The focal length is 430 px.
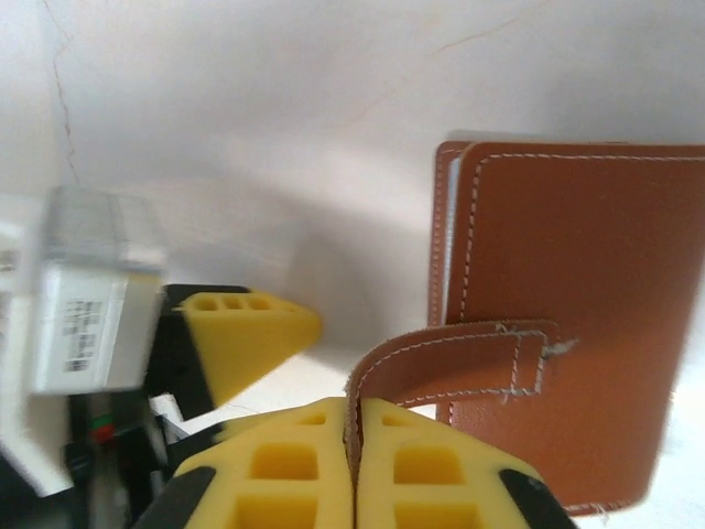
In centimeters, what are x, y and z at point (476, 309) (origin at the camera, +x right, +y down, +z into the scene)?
(3.4, 1.2, 11.7)

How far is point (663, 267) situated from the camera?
0.115 meters

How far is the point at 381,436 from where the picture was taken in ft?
0.237

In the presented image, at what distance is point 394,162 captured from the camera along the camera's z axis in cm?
16.8

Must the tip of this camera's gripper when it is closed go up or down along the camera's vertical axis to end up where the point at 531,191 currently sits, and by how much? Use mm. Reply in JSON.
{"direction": "up", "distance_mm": 52}

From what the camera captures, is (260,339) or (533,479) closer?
(533,479)

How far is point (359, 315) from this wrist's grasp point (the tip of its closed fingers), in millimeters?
102

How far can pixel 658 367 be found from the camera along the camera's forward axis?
12.3 centimetres

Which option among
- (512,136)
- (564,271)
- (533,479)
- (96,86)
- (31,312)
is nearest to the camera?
(533,479)

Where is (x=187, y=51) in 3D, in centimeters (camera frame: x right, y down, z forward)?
(-8.0, -10.5, 21.2)

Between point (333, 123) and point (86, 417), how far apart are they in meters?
0.135

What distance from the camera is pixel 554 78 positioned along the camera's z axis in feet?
0.434

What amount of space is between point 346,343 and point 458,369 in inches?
3.69

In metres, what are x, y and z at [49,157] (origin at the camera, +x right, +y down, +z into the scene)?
(-0.219, -0.078, 0.312)

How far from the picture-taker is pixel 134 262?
97mm

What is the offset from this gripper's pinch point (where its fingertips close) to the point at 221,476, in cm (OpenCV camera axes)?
(-1.9, -0.4, -3.3)

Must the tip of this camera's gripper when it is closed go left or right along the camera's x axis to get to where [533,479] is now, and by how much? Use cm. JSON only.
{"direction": "right", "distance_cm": 2.4}

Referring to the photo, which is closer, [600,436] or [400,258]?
[600,436]

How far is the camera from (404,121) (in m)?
0.161

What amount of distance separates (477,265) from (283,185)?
114 millimetres

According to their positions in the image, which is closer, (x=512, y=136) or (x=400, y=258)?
(x=512, y=136)

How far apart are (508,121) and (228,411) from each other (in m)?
0.225

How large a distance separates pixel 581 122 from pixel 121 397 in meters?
0.164

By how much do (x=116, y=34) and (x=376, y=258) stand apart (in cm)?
19.6

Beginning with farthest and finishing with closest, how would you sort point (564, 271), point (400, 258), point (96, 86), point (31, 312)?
point (96, 86)
point (400, 258)
point (564, 271)
point (31, 312)

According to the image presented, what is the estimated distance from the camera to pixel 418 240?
0.171m

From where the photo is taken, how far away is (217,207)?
0.748ft
